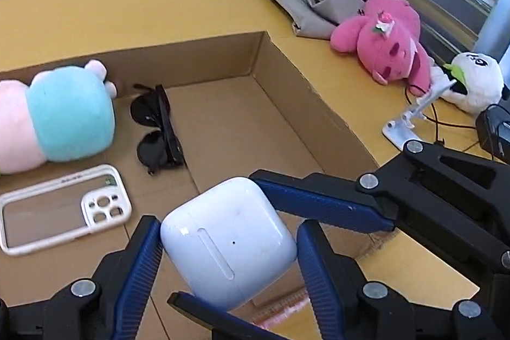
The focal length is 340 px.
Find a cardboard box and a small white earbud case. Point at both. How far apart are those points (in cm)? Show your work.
Cardboard box: pixel (246, 111), depth ≈ 46.4 cm
Small white earbud case: pixel (225, 241), depth ≈ 11.3 cm
Difference across the image ≈ 7.6 cm
Depth difference = 46.4 - 11.3 = 35.1 cm
Straight-line distance = sqrt(difference across the image^2 + depth difference^2) = sqrt(7.6^2 + 35.1^2) = 35.9 cm
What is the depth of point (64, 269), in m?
0.269
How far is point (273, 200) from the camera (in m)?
0.134
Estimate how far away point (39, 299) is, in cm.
24.2
